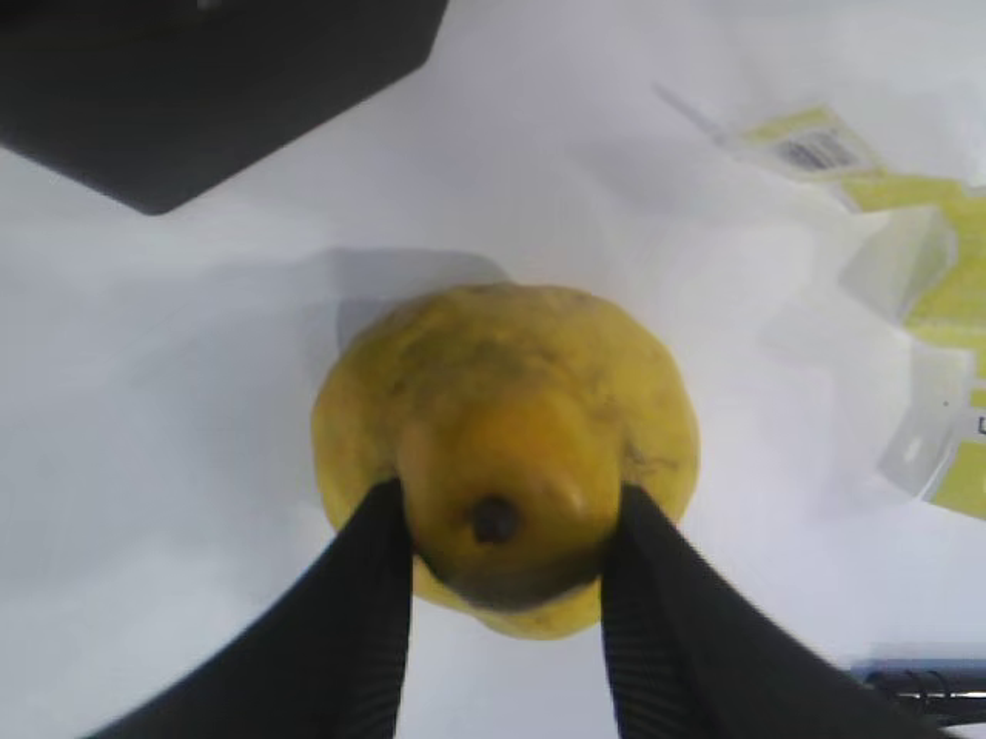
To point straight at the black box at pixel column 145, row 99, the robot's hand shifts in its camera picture up.
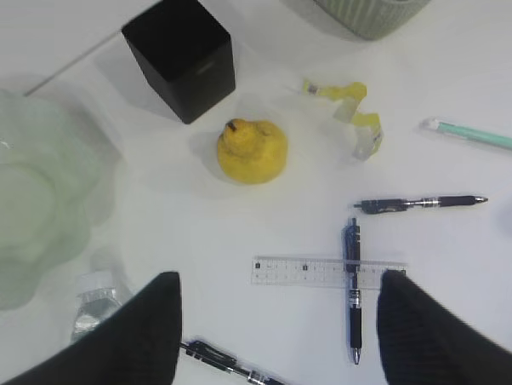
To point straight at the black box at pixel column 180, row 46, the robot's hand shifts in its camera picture up.
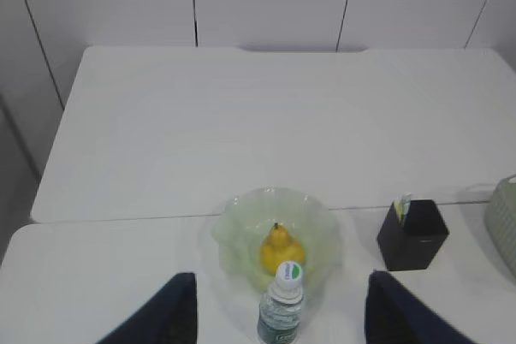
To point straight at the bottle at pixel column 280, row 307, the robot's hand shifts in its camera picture down.
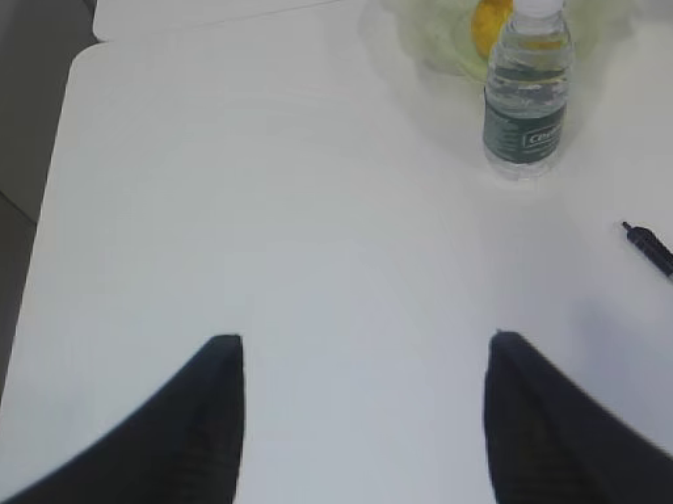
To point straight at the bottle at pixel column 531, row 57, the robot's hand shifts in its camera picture up.
